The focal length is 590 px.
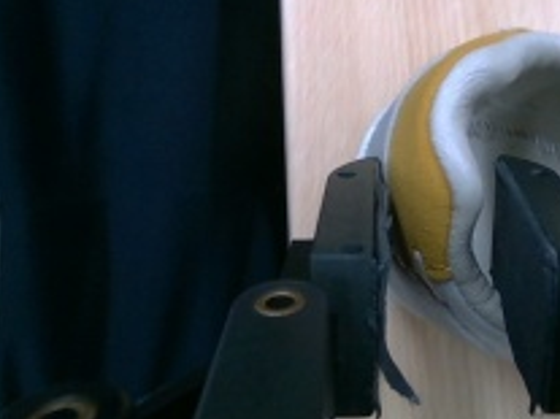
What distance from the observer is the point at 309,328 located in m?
0.067

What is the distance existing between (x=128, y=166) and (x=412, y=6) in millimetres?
119

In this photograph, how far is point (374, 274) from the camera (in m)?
0.076

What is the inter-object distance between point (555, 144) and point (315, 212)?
6.4cm

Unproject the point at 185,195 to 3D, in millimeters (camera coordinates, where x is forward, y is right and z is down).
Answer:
(225, -33, -5)

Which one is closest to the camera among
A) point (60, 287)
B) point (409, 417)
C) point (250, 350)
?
point (250, 350)

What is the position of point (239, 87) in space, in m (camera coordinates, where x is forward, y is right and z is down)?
(0.226, -0.014, -0.046)

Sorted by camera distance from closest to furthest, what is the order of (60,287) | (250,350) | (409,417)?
1. (250,350)
2. (409,417)
3. (60,287)

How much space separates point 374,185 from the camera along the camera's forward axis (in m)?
0.095

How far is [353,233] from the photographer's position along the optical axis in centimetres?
8.1

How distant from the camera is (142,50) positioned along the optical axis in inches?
8.87

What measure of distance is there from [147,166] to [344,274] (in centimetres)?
16.1

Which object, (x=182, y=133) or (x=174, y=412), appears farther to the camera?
(x=182, y=133)

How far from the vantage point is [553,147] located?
13.3cm

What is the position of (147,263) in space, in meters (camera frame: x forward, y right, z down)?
(0.225, -0.046, 0.019)

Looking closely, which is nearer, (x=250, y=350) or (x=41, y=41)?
(x=250, y=350)

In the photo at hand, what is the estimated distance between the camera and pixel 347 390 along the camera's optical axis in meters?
0.077

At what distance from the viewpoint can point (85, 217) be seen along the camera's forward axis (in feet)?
0.733

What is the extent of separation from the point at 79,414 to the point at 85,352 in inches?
6.55

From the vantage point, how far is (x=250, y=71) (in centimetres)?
22.6

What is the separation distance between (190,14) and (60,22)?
0.045 metres

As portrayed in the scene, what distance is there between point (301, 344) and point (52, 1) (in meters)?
0.199

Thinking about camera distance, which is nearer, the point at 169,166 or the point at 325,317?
the point at 325,317
